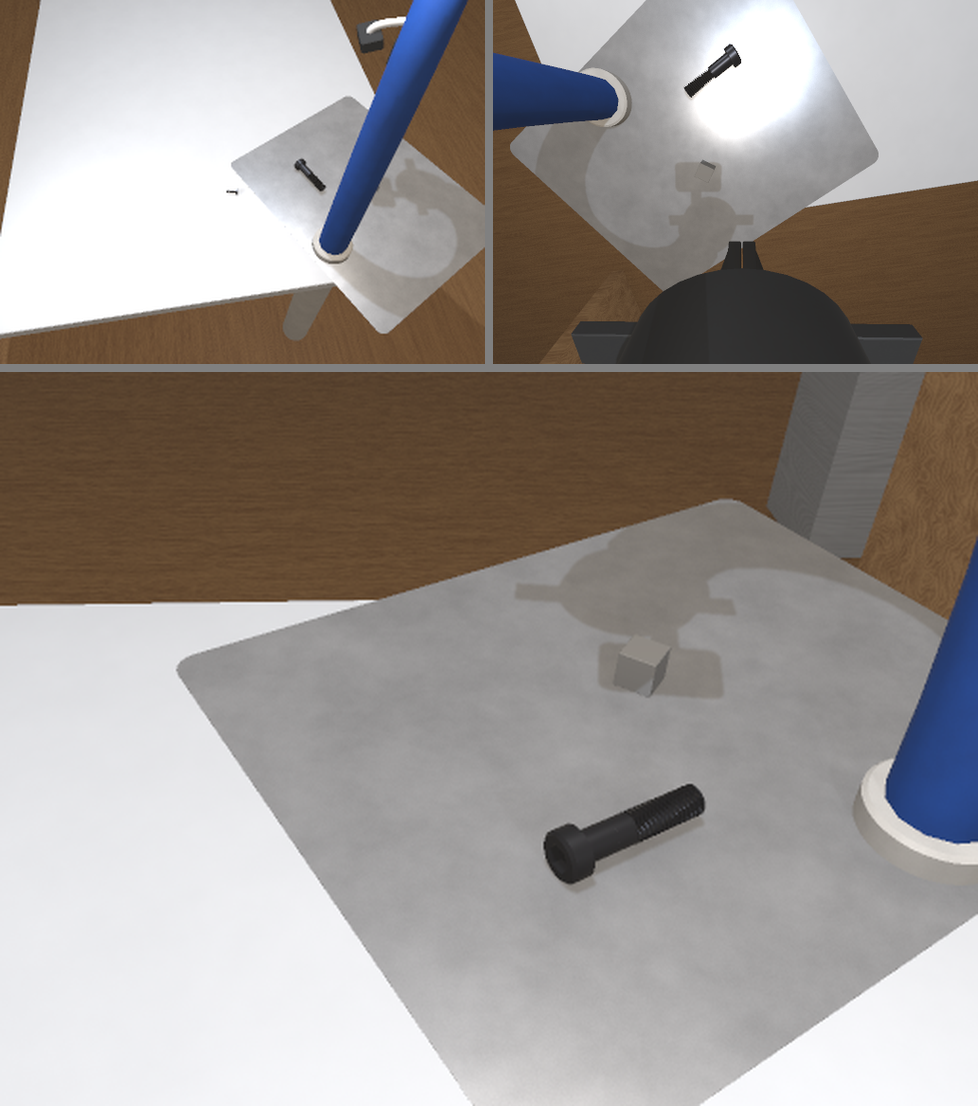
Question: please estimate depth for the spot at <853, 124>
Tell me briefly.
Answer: I'd estimate 368 mm.

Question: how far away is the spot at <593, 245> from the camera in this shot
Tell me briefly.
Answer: I'd estimate 1270 mm.

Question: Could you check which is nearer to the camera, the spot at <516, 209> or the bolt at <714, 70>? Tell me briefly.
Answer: The bolt at <714, 70> is nearer the lens.

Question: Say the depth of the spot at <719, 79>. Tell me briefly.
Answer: Approximately 348 mm.

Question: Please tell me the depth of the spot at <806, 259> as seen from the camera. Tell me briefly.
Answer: Roughly 1283 mm.

